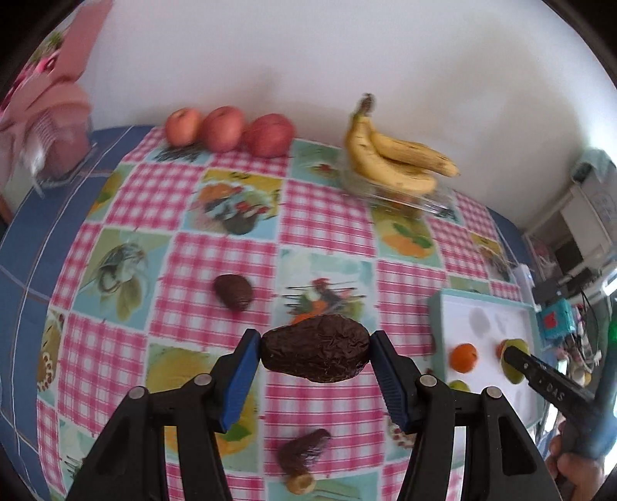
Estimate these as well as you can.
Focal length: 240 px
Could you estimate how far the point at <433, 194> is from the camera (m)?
It's 0.331 m away.
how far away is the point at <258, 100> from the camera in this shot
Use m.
Depth: 0.337 m.
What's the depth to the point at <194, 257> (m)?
That's 0.241 m.
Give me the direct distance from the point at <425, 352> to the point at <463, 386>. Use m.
The distance is about 0.069 m.
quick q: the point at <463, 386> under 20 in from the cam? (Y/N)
Y
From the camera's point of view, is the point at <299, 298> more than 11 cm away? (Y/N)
Y
